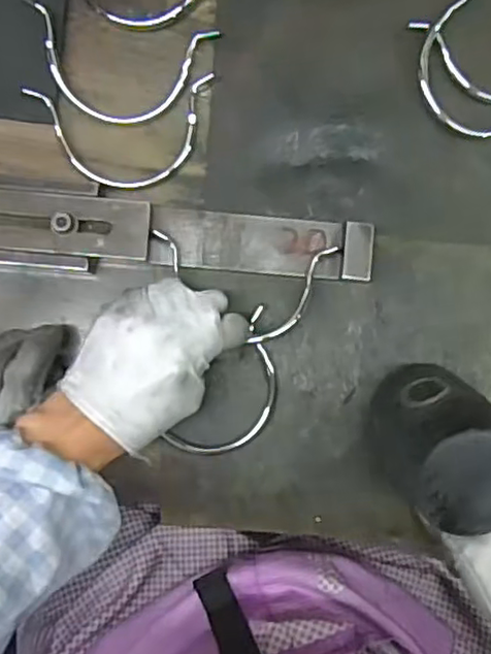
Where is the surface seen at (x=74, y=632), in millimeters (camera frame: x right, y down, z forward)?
(-135, 243, 518)

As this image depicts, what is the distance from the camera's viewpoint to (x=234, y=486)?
468mm

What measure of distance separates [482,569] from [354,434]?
0.411ft

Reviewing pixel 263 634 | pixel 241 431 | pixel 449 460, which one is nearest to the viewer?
pixel 449 460

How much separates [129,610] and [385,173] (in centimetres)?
39.6

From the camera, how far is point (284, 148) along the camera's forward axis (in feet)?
1.532

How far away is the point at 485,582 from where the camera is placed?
37.9 cm

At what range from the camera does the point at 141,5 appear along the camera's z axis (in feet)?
1.558

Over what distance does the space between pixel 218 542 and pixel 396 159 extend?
1.162ft

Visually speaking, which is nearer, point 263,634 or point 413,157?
point 263,634

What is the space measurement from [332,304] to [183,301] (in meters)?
0.114

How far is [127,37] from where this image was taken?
0.472m

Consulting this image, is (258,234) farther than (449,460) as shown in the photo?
Yes

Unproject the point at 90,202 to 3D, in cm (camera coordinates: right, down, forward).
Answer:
(-10.2, -8.1, 44.2)

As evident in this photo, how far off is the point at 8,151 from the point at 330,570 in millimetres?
380

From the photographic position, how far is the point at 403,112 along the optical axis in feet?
1.540

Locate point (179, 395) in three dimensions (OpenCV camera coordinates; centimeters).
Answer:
(-3.9, 4.2, 39.6)

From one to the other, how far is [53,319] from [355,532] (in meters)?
0.263

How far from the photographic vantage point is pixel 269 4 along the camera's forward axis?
473 mm

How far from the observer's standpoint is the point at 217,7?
1.547ft

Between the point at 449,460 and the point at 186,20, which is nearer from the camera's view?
the point at 449,460

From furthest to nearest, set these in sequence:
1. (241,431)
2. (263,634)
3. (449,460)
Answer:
(241,431), (263,634), (449,460)

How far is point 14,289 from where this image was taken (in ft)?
1.526
